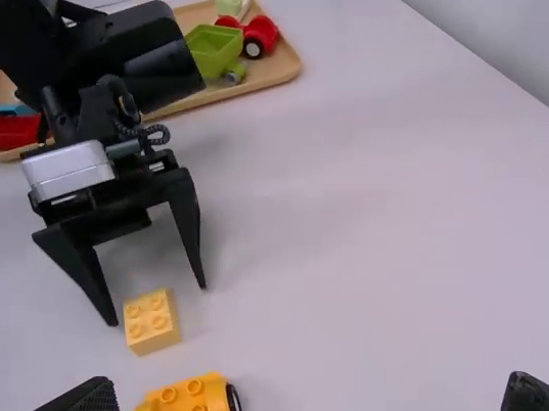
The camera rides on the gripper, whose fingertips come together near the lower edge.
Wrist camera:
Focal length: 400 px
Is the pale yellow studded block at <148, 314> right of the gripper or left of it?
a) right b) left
b
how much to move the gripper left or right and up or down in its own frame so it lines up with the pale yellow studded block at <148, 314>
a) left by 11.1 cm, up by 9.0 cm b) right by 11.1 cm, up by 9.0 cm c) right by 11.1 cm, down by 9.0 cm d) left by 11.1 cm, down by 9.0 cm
d
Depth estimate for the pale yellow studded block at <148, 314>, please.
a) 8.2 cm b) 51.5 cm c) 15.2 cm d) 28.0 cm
d
